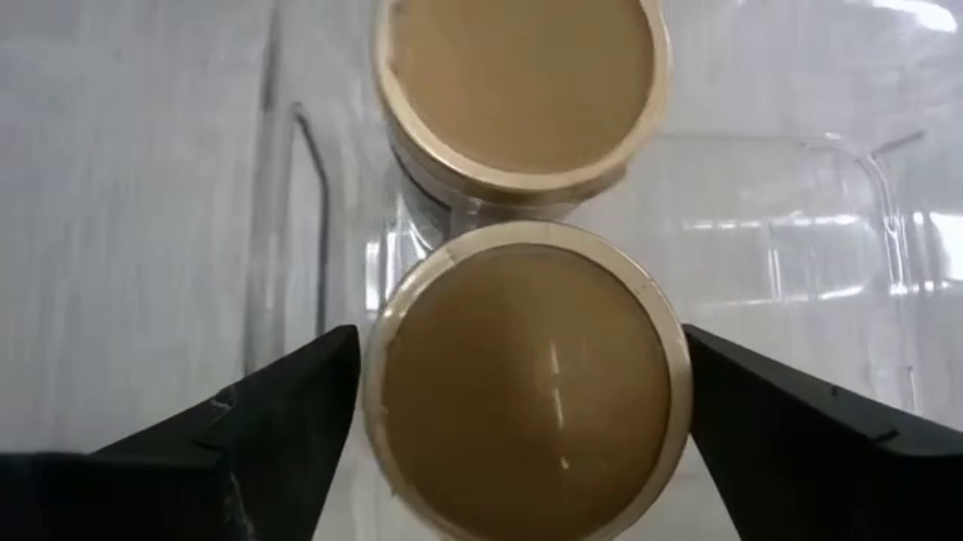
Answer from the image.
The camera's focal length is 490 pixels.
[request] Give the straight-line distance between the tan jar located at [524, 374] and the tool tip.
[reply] 2.2cm.
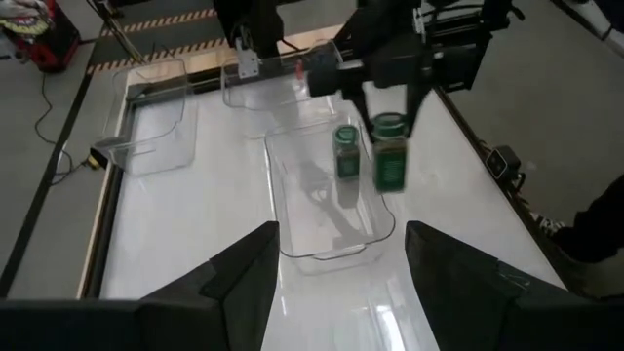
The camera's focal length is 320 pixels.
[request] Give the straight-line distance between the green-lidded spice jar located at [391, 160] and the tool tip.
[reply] 31.4cm.
